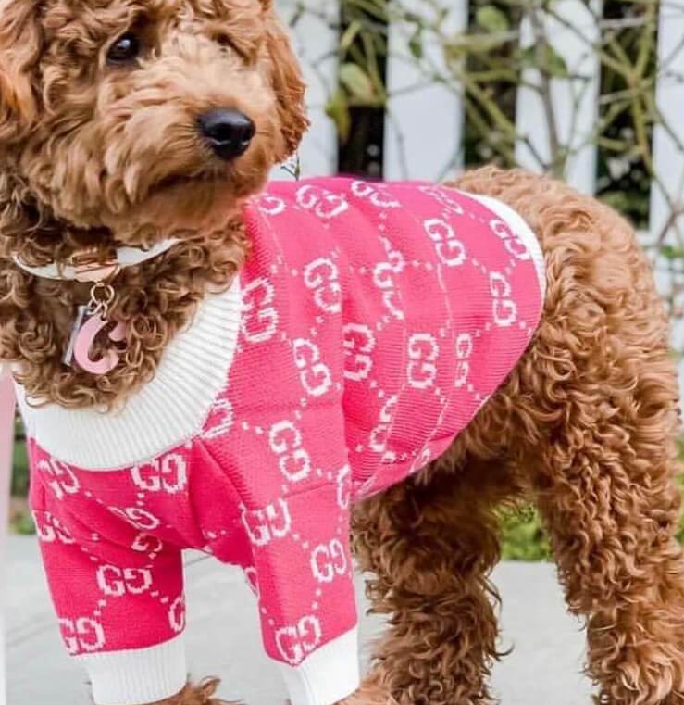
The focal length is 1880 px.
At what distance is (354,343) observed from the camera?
250 cm

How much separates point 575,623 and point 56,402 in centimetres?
175

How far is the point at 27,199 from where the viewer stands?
7.47 feet

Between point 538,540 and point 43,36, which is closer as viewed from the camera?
point 43,36

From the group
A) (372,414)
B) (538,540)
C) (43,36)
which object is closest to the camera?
(43,36)

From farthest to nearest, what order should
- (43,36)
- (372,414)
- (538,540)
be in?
(538,540)
(372,414)
(43,36)

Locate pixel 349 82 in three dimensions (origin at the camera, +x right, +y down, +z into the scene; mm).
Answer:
(18, -672, 4695)

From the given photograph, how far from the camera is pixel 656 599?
2.92 metres

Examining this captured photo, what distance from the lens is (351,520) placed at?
3100 mm

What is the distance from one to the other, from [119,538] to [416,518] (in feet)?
2.59

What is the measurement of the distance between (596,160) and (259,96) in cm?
282

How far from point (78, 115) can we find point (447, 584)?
1.23 meters

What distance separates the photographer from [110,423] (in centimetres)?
229

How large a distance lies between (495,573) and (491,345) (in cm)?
160

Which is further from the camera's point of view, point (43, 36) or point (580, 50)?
point (580, 50)

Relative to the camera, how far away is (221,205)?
2131 mm

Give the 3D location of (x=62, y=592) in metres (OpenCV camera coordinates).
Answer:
(-0.36, 0.31, 2.43)

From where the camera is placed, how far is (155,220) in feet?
6.97

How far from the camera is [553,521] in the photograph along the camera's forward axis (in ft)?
9.60

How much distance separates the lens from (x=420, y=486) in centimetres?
306

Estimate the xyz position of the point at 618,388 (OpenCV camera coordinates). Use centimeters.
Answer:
(42, 5, 285)

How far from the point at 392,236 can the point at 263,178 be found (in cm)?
52

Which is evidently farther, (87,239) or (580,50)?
(580,50)
